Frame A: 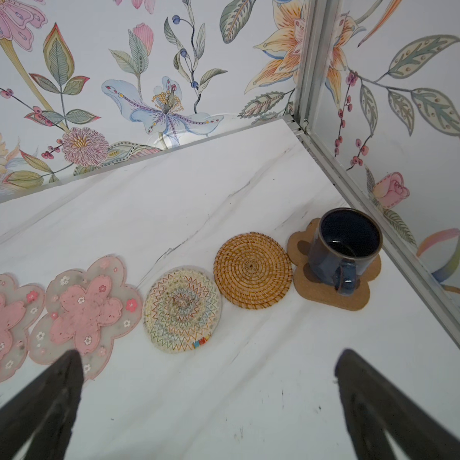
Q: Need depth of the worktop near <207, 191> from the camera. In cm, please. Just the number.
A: 46
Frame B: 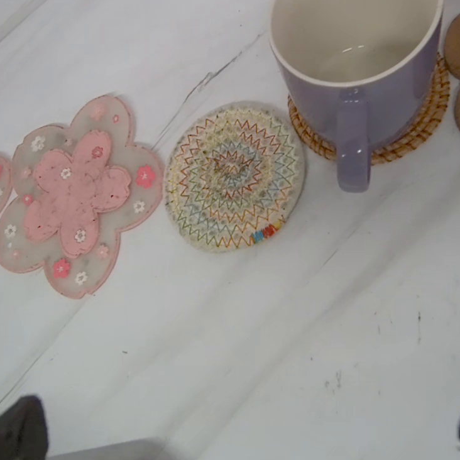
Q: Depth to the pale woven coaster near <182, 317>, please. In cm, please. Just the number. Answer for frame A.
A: 33
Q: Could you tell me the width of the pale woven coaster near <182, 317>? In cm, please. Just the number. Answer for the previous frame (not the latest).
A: 10
